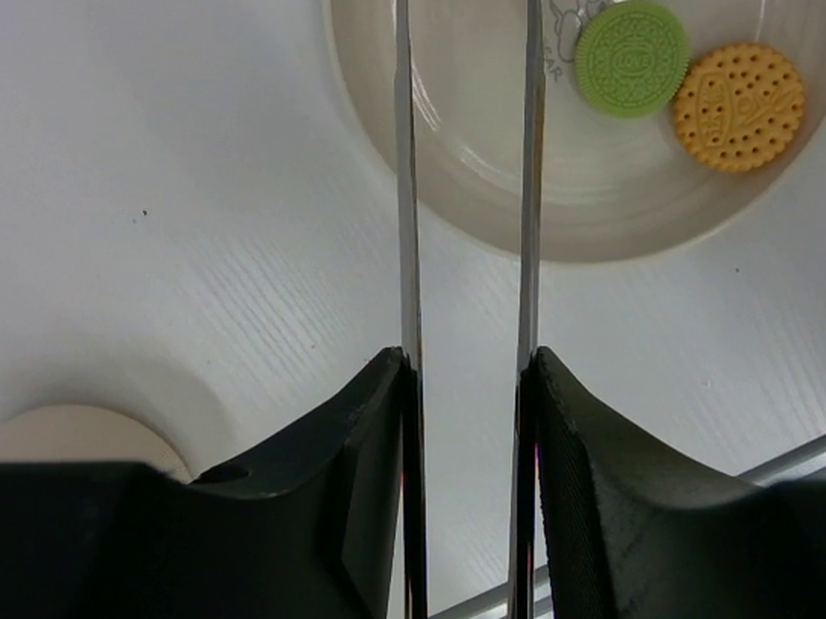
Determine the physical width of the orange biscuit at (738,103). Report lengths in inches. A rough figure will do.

2 in

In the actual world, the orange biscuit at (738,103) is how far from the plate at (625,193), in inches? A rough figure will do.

2 in

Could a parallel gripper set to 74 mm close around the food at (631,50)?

yes

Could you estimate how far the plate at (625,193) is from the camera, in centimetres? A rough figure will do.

25 cm

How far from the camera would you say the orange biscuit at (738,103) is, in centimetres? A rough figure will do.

22 cm

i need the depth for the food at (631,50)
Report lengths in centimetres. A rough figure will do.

23 cm

